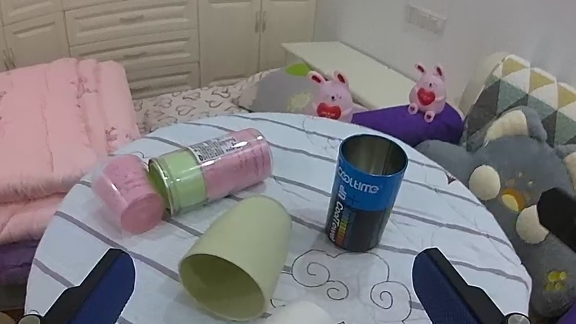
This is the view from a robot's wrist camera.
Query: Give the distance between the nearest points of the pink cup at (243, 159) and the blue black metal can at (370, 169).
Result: 8.9 cm
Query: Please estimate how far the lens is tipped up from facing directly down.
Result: 55°
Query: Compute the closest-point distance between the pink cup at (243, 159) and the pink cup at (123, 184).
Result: 5.0 cm
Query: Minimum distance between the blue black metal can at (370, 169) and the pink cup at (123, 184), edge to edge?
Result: 17.0 cm
